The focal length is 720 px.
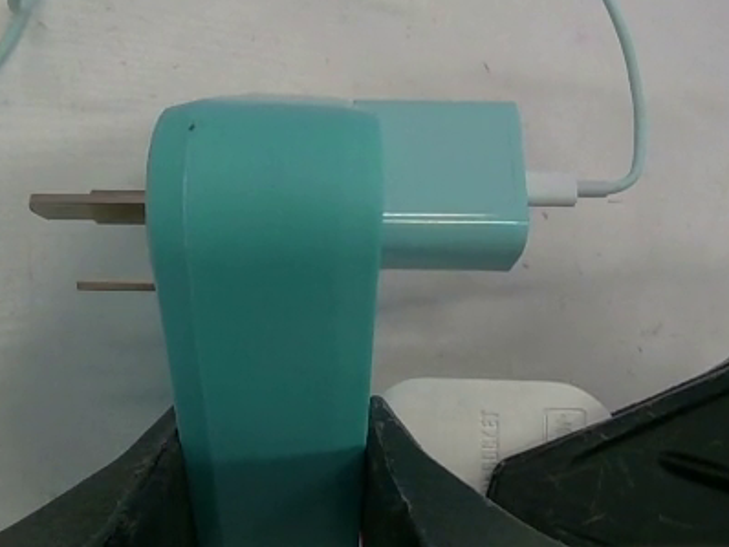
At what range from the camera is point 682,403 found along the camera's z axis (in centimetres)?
14.1

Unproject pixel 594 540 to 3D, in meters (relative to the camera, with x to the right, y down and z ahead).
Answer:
(0.044, 0.051, 0.136)

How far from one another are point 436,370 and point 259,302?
0.468ft

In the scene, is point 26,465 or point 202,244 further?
point 26,465

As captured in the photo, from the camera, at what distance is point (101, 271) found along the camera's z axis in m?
0.183

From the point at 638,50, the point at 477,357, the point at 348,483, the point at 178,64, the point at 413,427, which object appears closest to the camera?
the point at 348,483

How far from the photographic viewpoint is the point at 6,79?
0.608 feet

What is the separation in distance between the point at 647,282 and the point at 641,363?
0.039 metres

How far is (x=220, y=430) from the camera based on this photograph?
109mm

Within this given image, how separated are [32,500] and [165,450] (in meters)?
0.067

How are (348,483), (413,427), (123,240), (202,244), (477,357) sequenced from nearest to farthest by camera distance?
(202,244) → (348,483) → (413,427) → (123,240) → (477,357)

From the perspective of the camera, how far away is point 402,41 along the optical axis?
0.900 ft

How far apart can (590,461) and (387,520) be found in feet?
0.192

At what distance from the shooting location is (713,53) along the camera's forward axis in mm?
412

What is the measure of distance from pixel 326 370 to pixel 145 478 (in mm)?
30

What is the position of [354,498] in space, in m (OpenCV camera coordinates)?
(-0.002, 0.038, 0.119)

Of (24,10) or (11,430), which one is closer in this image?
(11,430)

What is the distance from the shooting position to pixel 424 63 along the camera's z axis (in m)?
0.277

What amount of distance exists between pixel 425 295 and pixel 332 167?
15.0cm

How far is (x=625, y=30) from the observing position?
36.7cm

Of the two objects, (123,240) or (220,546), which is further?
(123,240)

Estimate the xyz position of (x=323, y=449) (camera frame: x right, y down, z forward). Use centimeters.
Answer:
(-0.7, 2.8, 11.2)

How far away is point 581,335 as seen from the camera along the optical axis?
10.95 inches
